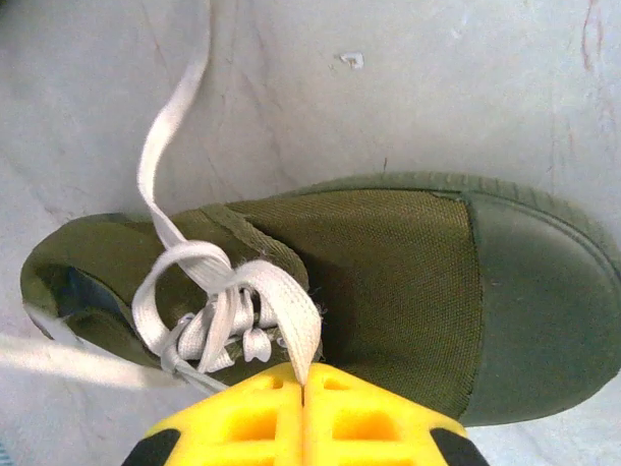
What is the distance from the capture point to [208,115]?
0.18m

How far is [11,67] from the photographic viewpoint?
225 mm

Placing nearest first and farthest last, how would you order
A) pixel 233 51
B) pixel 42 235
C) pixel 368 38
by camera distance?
pixel 368 38
pixel 233 51
pixel 42 235

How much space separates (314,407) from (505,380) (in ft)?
0.26

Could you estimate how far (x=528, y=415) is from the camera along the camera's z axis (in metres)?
0.13

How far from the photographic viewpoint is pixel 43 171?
0.820ft

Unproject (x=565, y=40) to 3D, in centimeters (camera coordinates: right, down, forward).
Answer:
(7.4, -5.6, 11.7)

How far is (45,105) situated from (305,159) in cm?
16.7

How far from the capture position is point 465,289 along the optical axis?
114 mm

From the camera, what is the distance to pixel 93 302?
192 millimetres

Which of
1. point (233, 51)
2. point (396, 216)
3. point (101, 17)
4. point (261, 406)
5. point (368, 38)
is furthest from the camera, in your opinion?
point (101, 17)

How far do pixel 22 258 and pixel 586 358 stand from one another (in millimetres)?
359

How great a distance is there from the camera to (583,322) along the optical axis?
11.0 centimetres

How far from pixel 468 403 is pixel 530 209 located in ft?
0.21

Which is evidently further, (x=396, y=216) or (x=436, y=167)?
(x=436, y=167)

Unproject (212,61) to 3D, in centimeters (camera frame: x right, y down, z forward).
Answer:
(-4.2, -7.3, 16.9)

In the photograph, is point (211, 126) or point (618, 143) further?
point (211, 126)

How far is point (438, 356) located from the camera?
0.12 m

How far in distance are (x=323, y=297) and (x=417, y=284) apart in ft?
0.10

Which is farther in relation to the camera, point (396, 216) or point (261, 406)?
point (396, 216)

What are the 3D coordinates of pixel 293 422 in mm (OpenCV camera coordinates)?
(-3, 32, 66)

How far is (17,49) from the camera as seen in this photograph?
21.7cm
